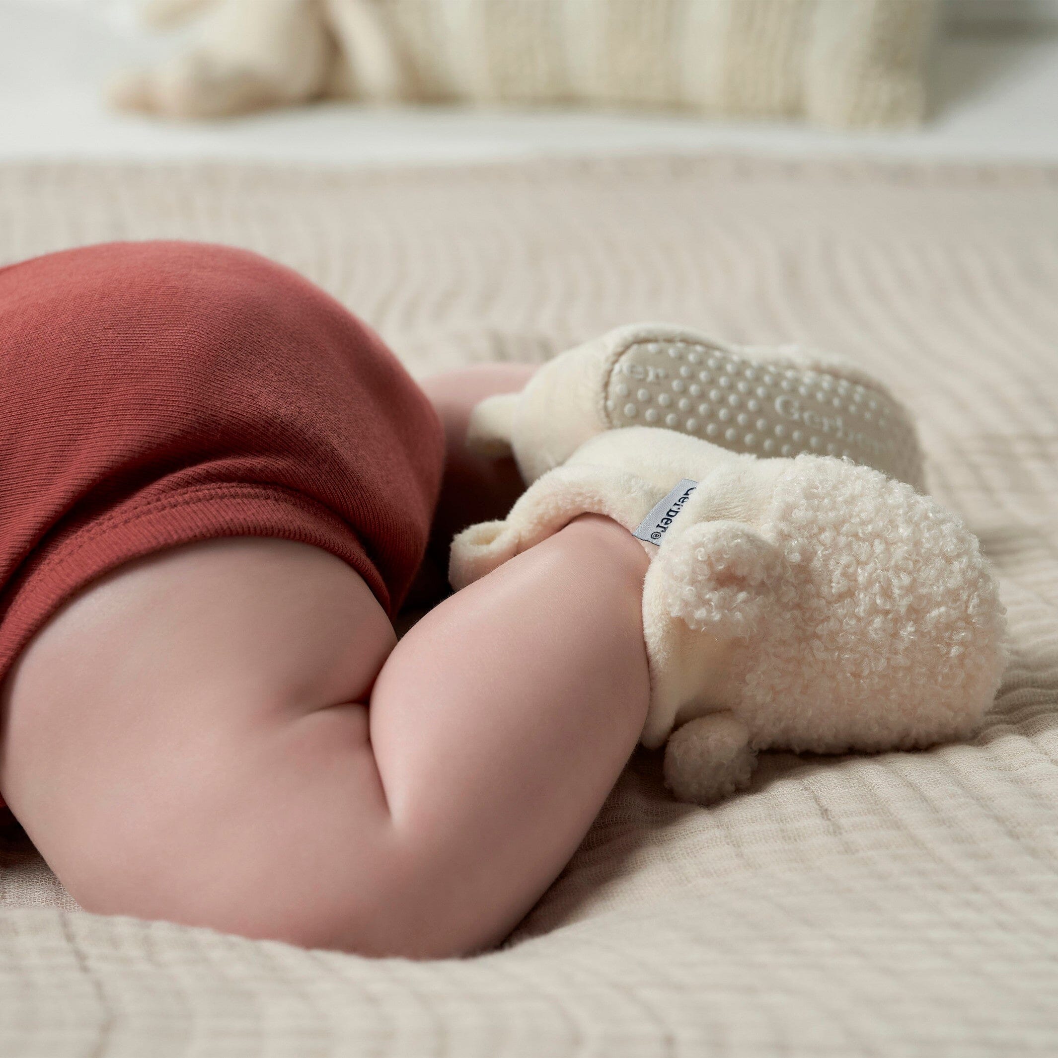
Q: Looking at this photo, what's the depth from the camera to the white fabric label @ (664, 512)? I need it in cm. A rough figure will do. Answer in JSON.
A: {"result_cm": 44}
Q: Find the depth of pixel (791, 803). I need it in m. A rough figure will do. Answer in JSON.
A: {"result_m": 0.41}
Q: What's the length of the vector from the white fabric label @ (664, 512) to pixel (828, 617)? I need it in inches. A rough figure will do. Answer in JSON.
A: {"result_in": 2}
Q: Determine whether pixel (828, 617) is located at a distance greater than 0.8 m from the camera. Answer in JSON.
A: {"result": false}
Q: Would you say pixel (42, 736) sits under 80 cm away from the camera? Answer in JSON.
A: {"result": true}
